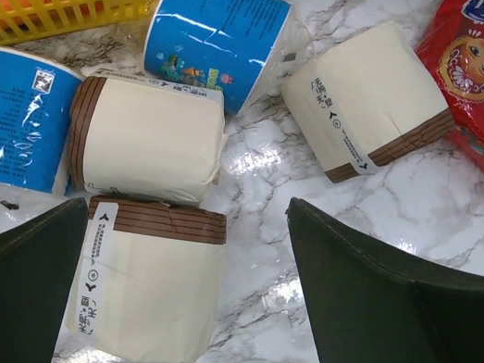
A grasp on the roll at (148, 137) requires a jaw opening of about 11.1cm.
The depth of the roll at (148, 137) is 26.7cm.
